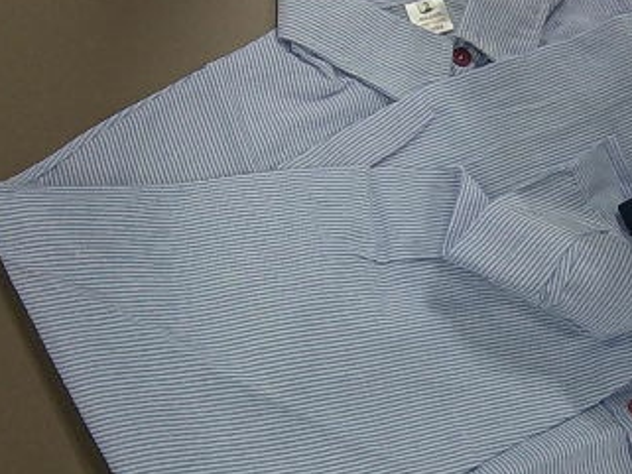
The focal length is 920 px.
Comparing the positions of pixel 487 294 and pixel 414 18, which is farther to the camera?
pixel 414 18

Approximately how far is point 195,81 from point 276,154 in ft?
0.202

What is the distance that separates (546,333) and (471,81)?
15.9 centimetres

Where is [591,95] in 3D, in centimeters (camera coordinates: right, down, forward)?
(17.1, -8.8, 56.4)

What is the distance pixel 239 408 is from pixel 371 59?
0.728 ft

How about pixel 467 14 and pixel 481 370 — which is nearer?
pixel 481 370

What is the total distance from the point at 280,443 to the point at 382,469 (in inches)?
2.13

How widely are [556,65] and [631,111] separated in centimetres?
5.5

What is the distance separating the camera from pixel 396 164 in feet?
1.743

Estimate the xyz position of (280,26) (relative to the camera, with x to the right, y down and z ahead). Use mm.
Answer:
(-20, -122, 544)

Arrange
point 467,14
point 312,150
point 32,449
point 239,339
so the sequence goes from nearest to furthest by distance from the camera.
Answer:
1. point 32,449
2. point 239,339
3. point 312,150
4. point 467,14

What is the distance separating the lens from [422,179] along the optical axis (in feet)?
1.733

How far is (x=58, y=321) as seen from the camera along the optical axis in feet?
1.534

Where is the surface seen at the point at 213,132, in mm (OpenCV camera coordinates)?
(-56, -58, 522)

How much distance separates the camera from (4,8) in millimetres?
529

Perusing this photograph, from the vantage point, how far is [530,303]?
51.1 cm

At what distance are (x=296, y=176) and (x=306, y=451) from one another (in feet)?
0.504

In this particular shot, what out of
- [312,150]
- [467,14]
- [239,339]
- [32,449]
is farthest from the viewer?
[467,14]

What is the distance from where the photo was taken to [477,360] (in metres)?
0.494

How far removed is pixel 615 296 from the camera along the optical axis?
0.476m

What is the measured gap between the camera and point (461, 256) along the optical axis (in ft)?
1.633

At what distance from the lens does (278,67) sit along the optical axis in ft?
1.771

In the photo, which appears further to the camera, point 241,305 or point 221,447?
point 241,305
